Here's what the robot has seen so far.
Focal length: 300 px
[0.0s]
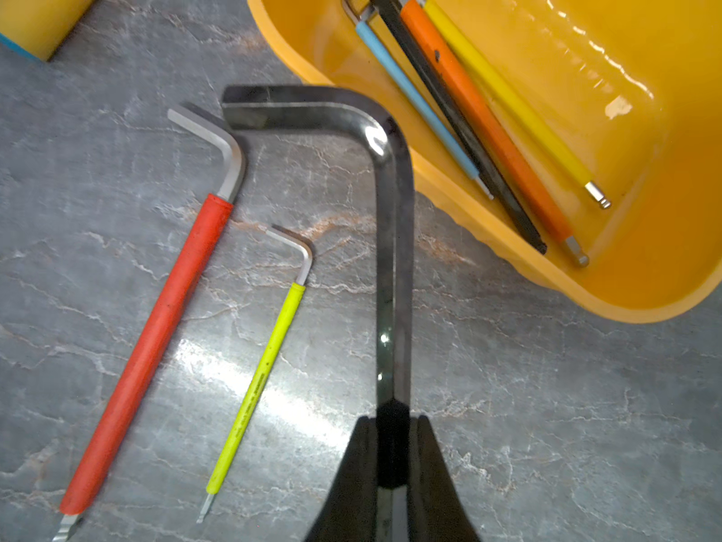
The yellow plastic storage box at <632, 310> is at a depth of 121 mm.
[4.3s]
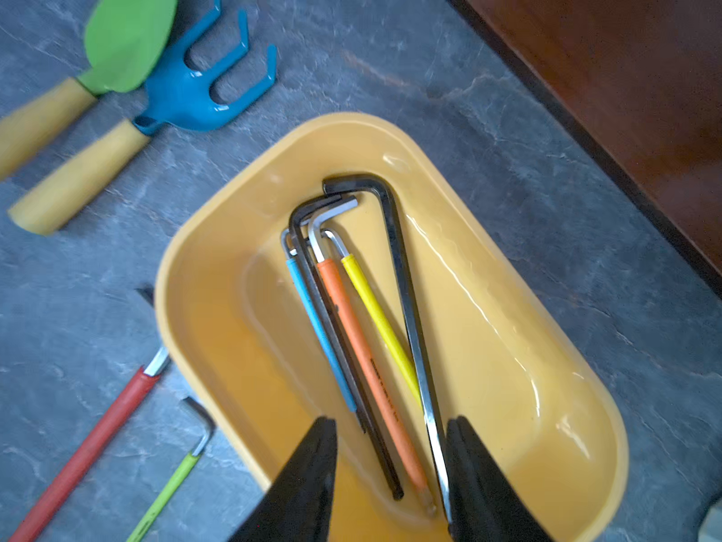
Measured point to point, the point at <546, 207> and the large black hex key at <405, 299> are 120 mm apart.
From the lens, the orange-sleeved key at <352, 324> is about 207 mm away.
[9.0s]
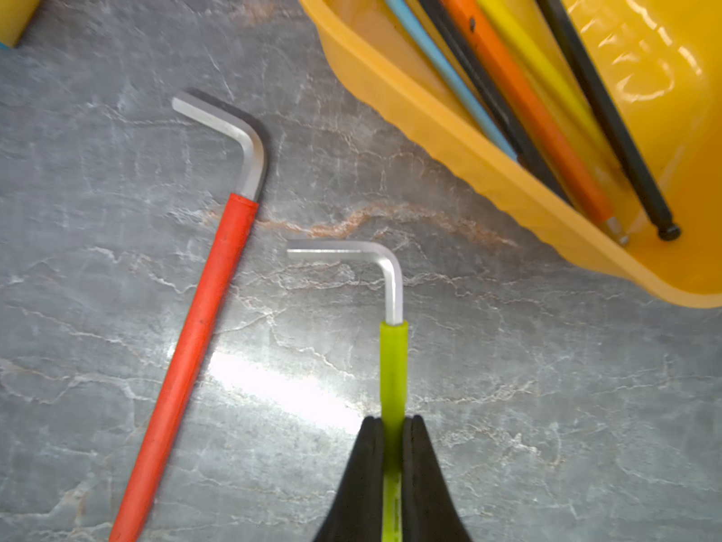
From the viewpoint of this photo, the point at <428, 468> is 74 mm away.
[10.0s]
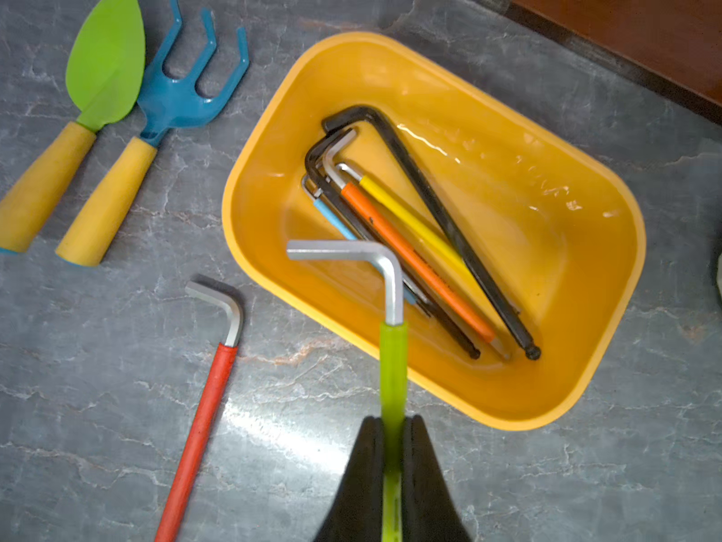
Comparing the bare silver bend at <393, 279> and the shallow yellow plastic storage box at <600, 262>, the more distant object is the shallow yellow plastic storage box.
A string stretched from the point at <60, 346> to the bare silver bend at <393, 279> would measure 312 mm.
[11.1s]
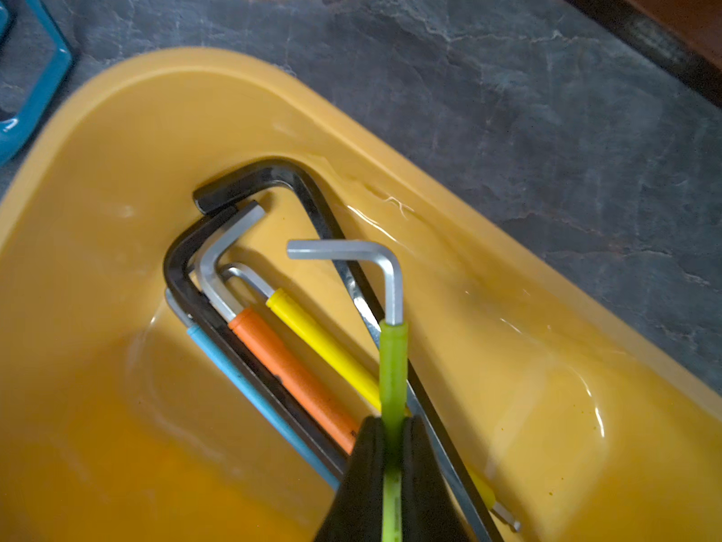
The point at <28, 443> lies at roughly 117 mm from the camera.
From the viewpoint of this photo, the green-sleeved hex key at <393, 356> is 79 mm away.
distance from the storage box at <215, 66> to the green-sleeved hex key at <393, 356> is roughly 82 mm
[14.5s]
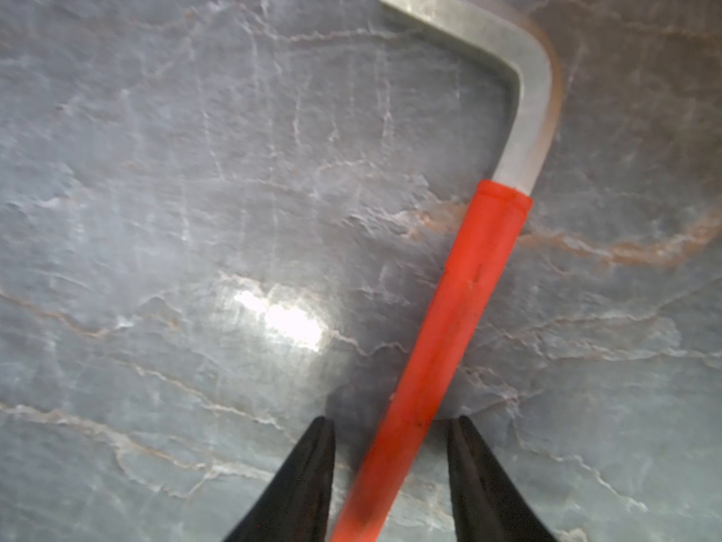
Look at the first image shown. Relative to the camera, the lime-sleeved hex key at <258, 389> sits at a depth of 182 mm.
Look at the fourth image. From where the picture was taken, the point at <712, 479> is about 225 mm away.
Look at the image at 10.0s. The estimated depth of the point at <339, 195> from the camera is 240 mm.
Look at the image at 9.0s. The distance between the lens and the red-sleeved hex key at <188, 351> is 161 mm.
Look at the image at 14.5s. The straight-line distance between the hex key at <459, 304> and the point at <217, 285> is 71 mm.
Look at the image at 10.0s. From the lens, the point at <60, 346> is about 265 mm away.
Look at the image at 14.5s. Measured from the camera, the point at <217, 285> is 95 mm away.
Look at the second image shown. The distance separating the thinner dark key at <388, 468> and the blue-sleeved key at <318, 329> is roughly 99 mm.
